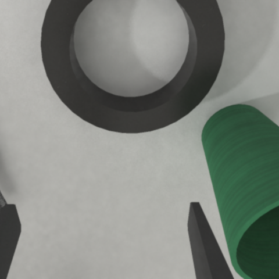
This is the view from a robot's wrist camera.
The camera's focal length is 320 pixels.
the cup @ 258,185 depth (from camera) ... 158 mm.
the point at 28,24 distance from the cup @ 258,185 ... 165 mm.
d(the point at 188,118, the point at 166,155) ... 37 mm.
larger camera distance the point at 75,15 or the point at 166,155 ... The point at 166,155.
the point at 149,61 distance to camera ... 215 mm.
distance from camera to the point at 151,133 ... 246 mm.
range to the point at 28,24 ... 197 mm.
